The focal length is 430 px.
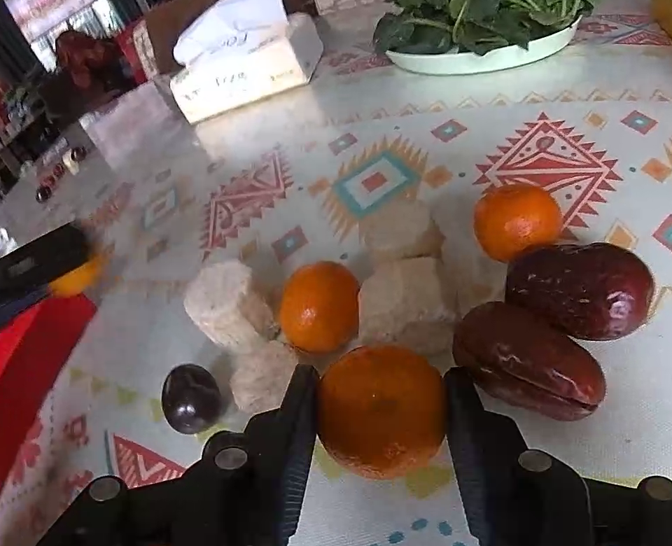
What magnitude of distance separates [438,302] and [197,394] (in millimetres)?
94

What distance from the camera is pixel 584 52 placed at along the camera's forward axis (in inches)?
9.76

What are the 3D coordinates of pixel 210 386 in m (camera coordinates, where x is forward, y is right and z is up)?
(0.158, -0.049, -0.044)

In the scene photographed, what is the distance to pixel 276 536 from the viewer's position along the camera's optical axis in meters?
0.07

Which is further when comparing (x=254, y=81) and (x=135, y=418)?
(x=254, y=81)

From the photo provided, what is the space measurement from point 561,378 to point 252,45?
0.37 m

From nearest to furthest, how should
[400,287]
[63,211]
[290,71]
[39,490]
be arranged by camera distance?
[400,287], [39,490], [290,71], [63,211]

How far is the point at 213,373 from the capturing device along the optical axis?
18.3cm

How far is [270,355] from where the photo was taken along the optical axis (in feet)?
0.50

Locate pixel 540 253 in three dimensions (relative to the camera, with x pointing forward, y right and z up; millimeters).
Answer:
(128, 66, 6)

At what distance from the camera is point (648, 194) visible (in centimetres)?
15.1

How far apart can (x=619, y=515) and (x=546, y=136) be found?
19.5cm

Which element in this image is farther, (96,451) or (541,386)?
(96,451)

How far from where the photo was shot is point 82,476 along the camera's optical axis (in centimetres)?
17.1

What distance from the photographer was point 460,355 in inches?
4.71

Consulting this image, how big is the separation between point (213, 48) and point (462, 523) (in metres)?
0.43

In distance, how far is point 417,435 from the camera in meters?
0.10

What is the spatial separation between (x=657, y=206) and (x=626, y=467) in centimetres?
11.3

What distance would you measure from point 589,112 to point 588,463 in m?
0.19

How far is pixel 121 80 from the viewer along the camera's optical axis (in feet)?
10.42

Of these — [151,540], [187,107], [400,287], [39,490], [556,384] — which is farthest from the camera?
[187,107]

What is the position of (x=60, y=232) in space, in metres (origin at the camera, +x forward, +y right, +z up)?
(0.151, -0.115, 0.016)
